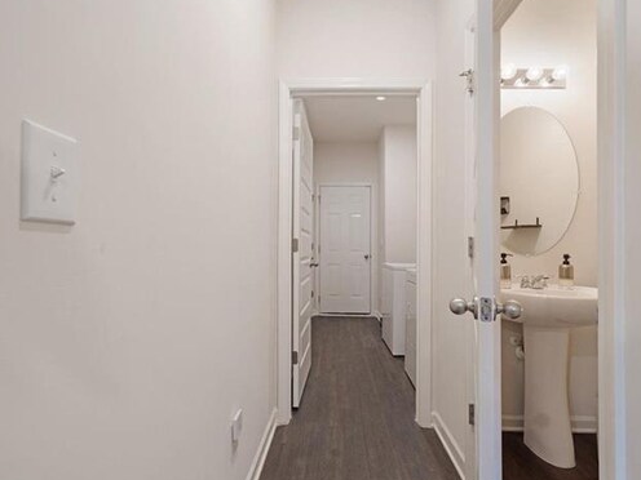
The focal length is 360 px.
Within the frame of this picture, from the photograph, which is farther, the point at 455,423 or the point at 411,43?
the point at 411,43

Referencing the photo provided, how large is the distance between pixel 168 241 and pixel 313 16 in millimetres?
2047

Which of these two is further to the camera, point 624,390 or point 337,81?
point 337,81

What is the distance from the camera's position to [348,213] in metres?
5.82

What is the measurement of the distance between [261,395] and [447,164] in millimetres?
1585

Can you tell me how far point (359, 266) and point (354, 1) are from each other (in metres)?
3.98

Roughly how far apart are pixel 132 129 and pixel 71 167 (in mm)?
204

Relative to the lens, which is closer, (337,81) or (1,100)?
(1,100)

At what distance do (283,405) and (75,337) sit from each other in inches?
73.8

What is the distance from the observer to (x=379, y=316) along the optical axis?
17.8 feet

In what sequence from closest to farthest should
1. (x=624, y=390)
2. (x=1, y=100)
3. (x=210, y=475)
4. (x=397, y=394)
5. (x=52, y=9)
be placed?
(x=1, y=100), (x=52, y=9), (x=624, y=390), (x=210, y=475), (x=397, y=394)

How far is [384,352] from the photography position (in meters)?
3.69

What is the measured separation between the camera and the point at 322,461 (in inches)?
71.0

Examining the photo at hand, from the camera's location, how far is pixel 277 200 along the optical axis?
2.28 m

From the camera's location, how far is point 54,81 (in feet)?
1.68

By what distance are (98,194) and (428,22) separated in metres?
2.35

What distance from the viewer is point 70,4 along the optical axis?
1.78ft

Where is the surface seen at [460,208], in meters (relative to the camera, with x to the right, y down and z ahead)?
(0.69, -0.15, 1.77)

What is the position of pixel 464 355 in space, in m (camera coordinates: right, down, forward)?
(0.68, 0.55, 1.68)

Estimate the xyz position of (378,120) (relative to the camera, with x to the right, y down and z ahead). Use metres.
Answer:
(0.76, -1.56, 4.75)

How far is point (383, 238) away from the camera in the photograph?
16.9 feet

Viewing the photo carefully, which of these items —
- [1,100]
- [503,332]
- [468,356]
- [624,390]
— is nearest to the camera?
[1,100]

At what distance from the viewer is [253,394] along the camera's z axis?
5.48ft
